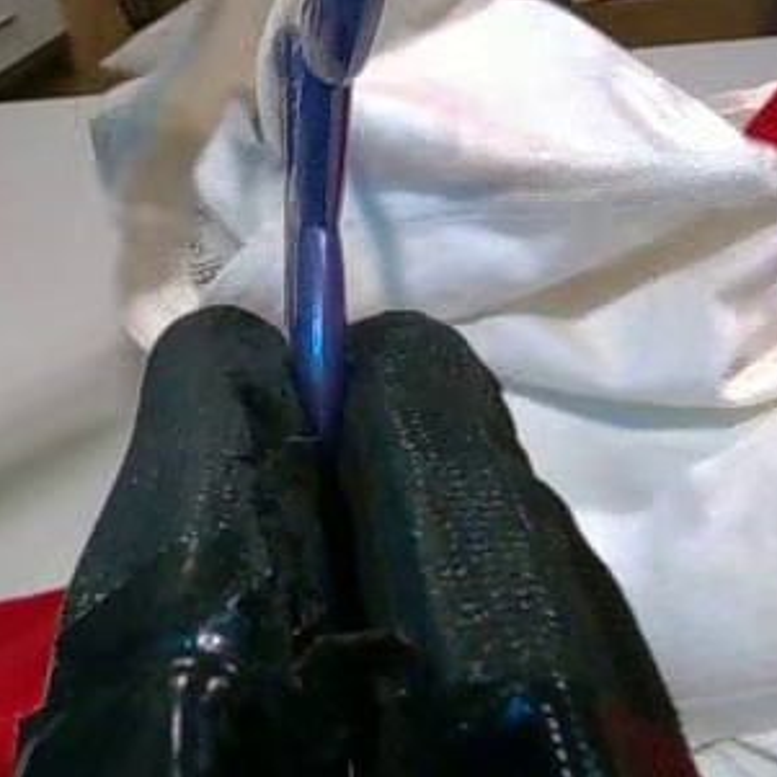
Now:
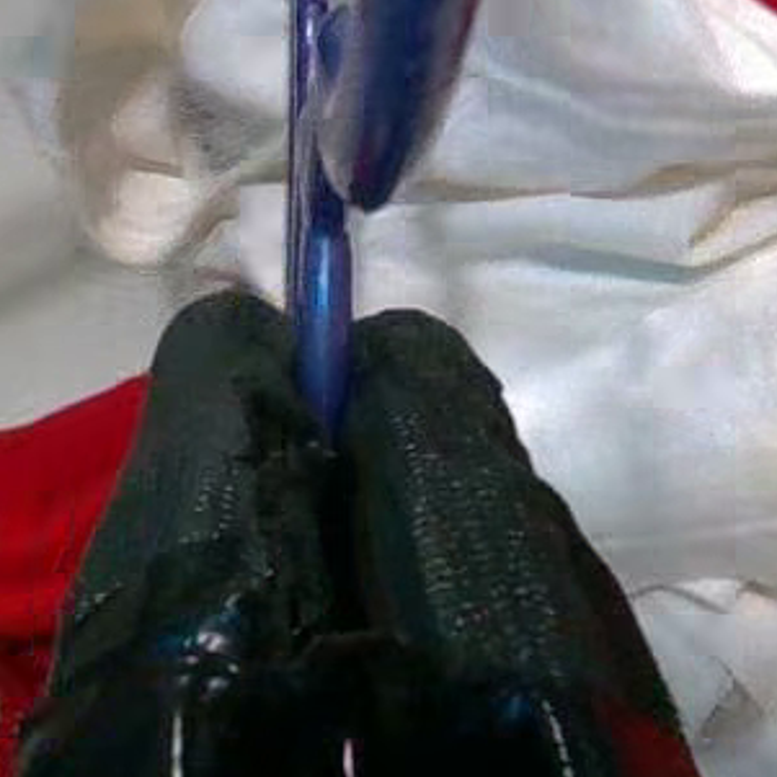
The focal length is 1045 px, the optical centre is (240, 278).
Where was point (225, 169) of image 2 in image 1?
hidden
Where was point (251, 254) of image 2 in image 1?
hidden
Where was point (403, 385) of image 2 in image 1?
on the gripper
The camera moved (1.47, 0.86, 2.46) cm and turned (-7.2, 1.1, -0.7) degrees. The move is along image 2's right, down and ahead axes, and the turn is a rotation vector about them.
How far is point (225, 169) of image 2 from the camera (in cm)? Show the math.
Same point in image 1: hidden, so can't triangulate
Estimated depth ≈ 30.2 cm
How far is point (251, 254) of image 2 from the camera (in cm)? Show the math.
Same point in image 1: hidden, so can't triangulate
Estimated depth ≈ 28.1 cm
